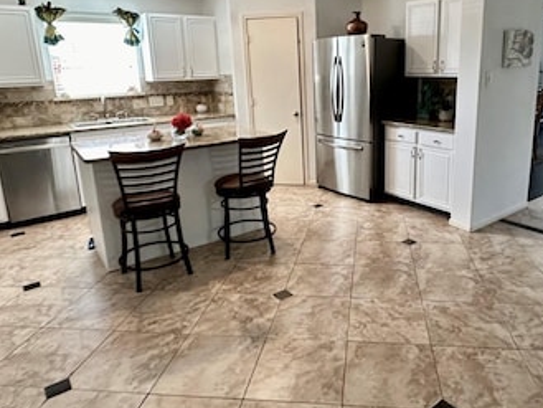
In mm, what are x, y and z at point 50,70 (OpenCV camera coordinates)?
(-2420, -1538, 4837)

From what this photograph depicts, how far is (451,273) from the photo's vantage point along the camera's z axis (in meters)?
2.94

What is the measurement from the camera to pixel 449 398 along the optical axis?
1917mm

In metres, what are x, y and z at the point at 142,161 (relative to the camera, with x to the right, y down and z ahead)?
(-0.82, -0.31, 2.83)

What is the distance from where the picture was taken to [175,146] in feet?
9.98

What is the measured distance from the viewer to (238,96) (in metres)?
5.25

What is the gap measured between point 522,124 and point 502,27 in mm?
1048

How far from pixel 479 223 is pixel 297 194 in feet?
7.15

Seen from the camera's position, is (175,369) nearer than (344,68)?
Yes

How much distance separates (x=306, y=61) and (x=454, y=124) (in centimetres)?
207

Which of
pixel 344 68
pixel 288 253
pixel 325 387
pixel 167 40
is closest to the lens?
pixel 325 387

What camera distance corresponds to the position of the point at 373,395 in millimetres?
1999

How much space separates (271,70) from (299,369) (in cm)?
377

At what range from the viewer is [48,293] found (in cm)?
325

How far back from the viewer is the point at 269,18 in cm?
484

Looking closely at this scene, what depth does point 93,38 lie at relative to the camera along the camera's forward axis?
515 cm

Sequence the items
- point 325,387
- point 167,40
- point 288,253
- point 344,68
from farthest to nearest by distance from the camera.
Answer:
point 167,40
point 344,68
point 288,253
point 325,387

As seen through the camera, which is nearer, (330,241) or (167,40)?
(330,241)

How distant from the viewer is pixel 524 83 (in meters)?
3.49

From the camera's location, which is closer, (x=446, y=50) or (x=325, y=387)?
(x=325, y=387)

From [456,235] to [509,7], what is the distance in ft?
6.76

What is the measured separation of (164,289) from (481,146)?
113 inches

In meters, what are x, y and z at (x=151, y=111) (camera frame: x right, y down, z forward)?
(-1.54, -1.27, 5.59)
